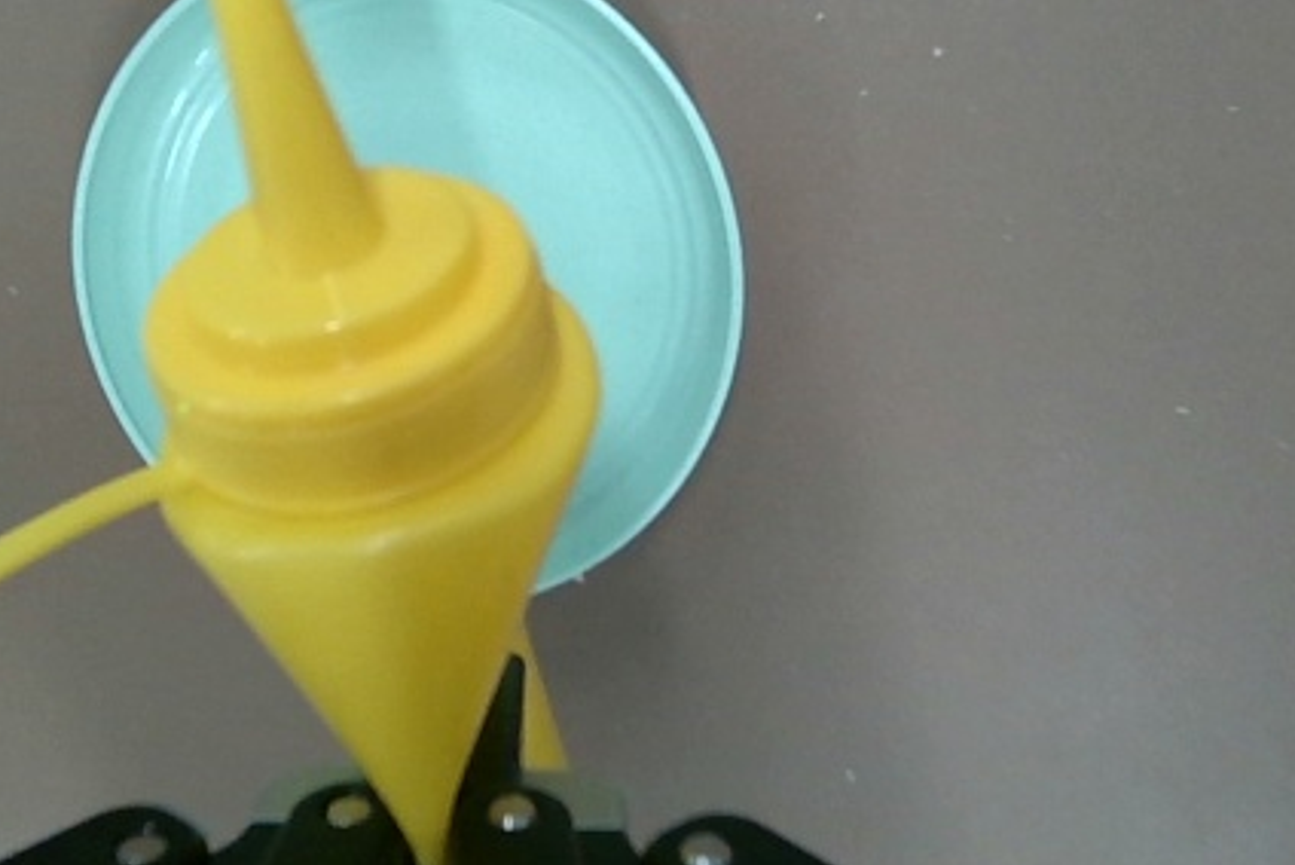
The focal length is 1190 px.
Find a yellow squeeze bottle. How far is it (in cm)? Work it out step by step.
Location: (371, 368)
Edge pixels: (181, 542), (564, 303)
Size in the image = √((564 − 181)² + (542 − 303)²) = 451 px
True size ≈ 4.1 cm
Depth = focal length × true size ÷ size in the image = 1190 × 4.1 ÷ 451 = 10.8 cm
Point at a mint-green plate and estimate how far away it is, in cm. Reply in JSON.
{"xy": [471, 62], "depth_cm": 33.8}
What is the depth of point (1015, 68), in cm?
31.7
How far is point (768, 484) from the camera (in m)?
0.356
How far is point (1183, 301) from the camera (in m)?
0.321
